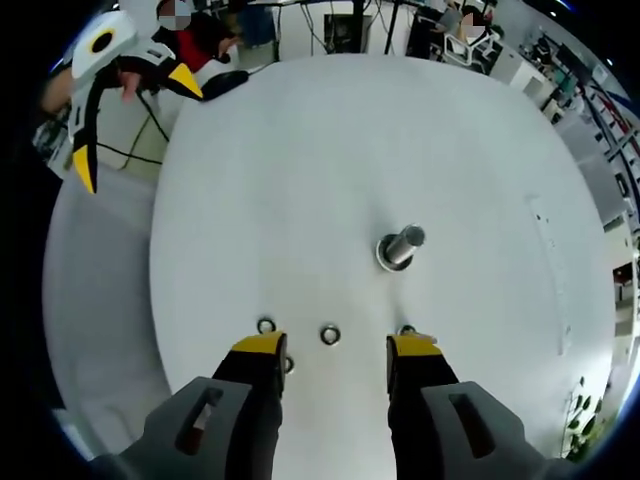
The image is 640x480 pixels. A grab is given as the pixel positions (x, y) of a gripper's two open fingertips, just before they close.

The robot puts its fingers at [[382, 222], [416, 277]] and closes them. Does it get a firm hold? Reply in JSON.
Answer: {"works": true}

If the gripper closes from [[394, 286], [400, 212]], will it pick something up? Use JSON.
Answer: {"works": true}

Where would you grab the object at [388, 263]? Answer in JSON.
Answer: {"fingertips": [[384, 231], [415, 267]]}

